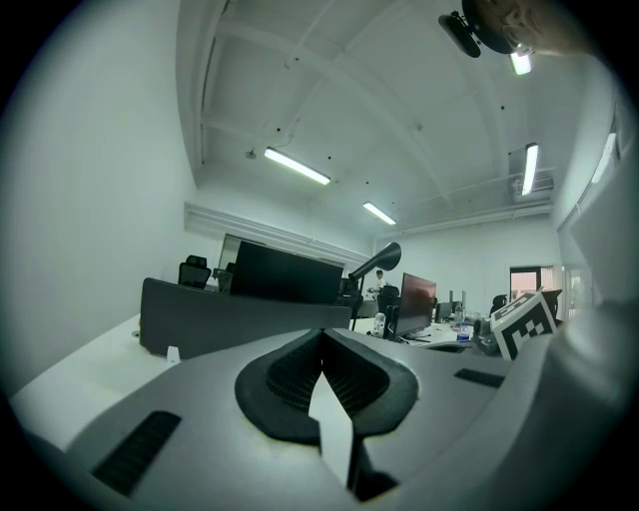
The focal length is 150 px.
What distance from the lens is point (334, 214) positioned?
4.238 metres

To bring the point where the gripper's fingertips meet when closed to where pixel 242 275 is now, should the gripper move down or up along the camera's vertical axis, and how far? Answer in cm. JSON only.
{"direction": "down", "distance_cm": 3.9}

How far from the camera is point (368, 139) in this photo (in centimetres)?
214.5

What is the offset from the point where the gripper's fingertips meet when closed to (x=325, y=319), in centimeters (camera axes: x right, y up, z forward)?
(1.4, -23.1, 50.8)

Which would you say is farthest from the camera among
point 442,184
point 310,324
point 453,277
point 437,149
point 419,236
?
point 419,236

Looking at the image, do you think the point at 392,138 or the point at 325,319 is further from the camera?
the point at 392,138

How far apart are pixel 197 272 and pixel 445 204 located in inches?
221.93

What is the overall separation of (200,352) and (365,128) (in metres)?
3.061

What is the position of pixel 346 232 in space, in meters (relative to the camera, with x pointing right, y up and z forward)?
(0.778, 0.666, 4.405)

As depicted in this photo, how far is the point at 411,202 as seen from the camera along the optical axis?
11.449 feet

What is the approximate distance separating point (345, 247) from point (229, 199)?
3243 mm

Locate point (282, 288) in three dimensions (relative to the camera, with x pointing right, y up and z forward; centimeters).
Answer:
(-18.5, -16.5, 69.4)

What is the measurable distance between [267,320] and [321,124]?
2803mm

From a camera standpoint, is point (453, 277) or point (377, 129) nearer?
point (377, 129)

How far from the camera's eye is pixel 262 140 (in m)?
2.132

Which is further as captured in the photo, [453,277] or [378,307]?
[453,277]

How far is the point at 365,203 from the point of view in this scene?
9.999ft

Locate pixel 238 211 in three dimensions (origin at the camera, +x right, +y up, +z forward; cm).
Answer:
(-178.5, 93.7, 294.7)

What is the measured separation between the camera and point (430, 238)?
3.554m

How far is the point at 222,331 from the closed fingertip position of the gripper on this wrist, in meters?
0.484

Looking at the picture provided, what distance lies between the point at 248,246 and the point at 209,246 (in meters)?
3.070

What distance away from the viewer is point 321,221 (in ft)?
13.108

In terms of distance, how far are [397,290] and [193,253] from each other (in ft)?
13.474

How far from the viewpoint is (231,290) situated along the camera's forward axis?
1.871 ft

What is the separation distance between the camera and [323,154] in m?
2.592

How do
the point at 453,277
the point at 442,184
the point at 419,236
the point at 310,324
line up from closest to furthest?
the point at 310,324 → the point at 442,184 → the point at 453,277 → the point at 419,236

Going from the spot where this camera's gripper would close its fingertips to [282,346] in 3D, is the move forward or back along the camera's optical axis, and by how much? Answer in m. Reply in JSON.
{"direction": "back", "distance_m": 0.034}
